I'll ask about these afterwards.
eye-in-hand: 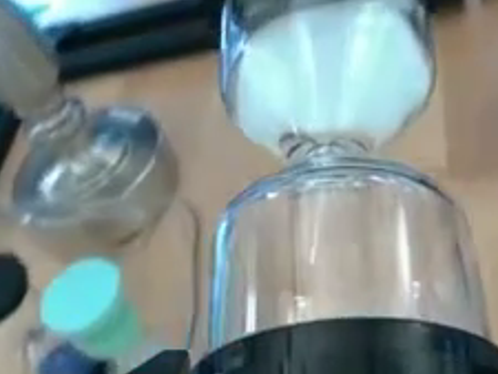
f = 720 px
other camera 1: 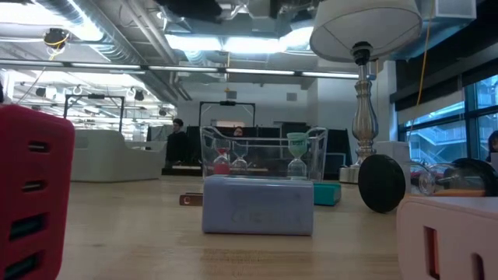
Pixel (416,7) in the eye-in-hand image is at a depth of 12.5 centimeters.
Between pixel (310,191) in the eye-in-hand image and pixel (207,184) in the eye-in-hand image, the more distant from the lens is pixel (207,184) in the eye-in-hand image.
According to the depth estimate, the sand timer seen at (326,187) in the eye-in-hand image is 9.7 centimeters from the camera.
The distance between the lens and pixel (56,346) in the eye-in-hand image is 43.3 centimeters.
